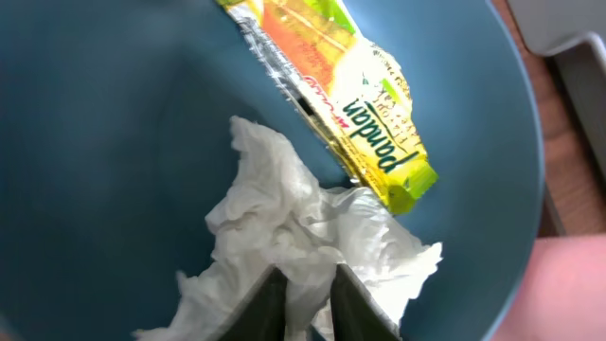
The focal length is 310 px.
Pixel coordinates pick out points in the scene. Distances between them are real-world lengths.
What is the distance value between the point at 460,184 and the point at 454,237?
1.04 inches

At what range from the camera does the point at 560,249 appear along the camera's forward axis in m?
0.11

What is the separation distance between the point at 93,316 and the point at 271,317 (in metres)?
0.06

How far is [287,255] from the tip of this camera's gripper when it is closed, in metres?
0.01

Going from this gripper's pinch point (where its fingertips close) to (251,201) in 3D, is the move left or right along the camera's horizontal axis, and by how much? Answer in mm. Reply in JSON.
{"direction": "left", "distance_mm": 19}

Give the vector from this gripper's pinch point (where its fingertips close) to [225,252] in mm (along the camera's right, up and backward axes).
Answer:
(-26, 6, -11)

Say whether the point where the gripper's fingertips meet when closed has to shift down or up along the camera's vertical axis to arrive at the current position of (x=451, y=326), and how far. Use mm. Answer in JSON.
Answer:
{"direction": "down", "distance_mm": 24}

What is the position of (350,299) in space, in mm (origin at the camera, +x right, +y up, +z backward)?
(10, -28, -67)

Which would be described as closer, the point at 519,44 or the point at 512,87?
the point at 512,87

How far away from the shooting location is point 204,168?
5.55 inches

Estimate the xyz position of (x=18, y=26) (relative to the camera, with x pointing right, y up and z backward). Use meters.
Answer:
(-0.089, 0.045, -0.094)

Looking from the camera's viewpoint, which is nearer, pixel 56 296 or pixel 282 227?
pixel 56 296

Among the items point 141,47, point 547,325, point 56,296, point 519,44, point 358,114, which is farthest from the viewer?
point 519,44

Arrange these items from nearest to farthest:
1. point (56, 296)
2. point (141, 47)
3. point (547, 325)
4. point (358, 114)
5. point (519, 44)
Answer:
1. point (56, 296)
2. point (547, 325)
3. point (141, 47)
4. point (358, 114)
5. point (519, 44)

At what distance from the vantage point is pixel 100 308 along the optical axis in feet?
0.31

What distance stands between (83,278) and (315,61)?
12.6cm

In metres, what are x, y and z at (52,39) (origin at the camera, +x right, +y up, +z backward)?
(-0.086, 0.045, -0.103)

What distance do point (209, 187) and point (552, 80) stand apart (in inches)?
9.17

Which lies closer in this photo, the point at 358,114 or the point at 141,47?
the point at 141,47

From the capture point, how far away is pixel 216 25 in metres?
0.15

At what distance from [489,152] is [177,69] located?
0.488ft

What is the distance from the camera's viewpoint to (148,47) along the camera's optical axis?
0.435 ft

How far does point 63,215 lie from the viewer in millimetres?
100

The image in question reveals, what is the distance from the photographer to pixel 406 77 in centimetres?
16.1

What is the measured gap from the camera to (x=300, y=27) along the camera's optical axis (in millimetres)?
146

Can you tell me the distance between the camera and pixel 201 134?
14.3 cm

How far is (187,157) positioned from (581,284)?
0.509 feet
